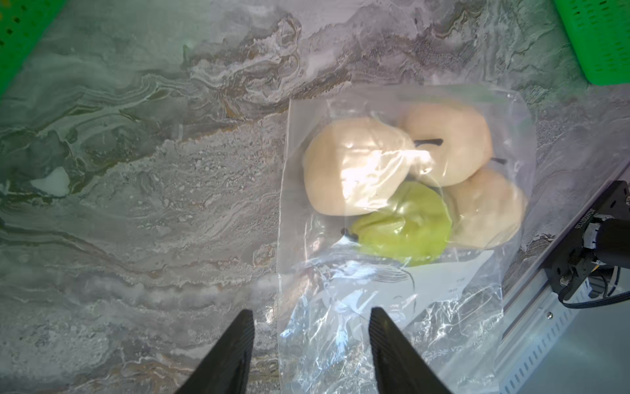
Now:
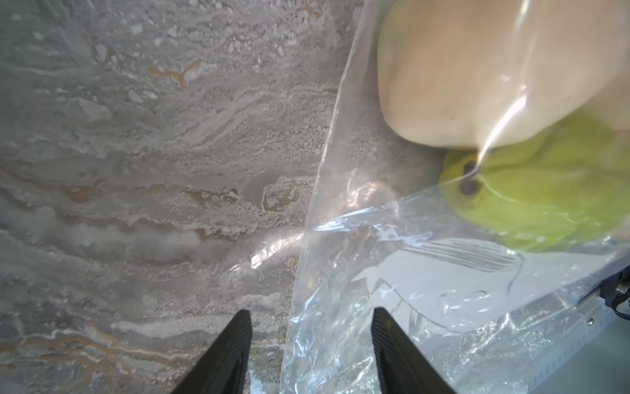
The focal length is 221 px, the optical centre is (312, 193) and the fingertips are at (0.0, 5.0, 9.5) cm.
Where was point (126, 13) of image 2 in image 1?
[177, 183]
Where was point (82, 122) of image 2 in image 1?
[157, 237]
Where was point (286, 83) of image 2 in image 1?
[258, 194]
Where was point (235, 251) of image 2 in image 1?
[240, 294]
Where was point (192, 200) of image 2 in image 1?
[213, 267]
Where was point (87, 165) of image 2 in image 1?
[159, 258]
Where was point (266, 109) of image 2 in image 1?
[249, 209]
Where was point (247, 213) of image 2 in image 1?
[245, 269]
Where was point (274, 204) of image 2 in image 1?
[260, 261]
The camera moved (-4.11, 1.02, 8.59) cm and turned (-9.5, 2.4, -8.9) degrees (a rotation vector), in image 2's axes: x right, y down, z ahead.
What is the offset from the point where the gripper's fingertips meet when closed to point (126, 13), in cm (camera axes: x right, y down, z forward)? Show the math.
Same point in image 1: (177, 183)
Lens distortion: small, but non-square pixels can throw off triangulation
Depth by eye ~ 8.5 cm
Right of the camera ~ -7.2 cm
Down from the camera ~ -6.5 cm
From the fingertips = (right, down, depth) - fingertips = (-7.2, -6.5, 8.5) - (0.0, 5.0, 9.5) = (-7.2, -11.5, -1.0) cm
Between the fingers? no
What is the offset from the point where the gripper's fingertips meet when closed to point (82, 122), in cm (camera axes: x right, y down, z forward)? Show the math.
Same point in image 1: (157, 237)
Lens distortion: small
Without the rotation = (157, 237) rotated by (9.5, -2.4, 8.9) degrees = (142, 175)
Shift in x = 142 - 82 = 60 px
Pixels from centre = 142 - 312 = -170 px
Depth = (focal length * move right - pixels from centre * move ahead) / shift = (221 * (-4.11) - (-170) * 8.59) / 60 = (-908.31 - (-1460.3)) / 60 = 551.99 / 60 = 9.2 cm
Right of the camera ~ -9.6 cm
Down from the camera ~ -2.8 cm
From the fingertips = (right, down, depth) - fingertips = (-9.6, -2.8, 9.2) - (0.0, 5.0, 9.5) = (-9.6, -7.8, -0.3) cm
Between the fingers? no
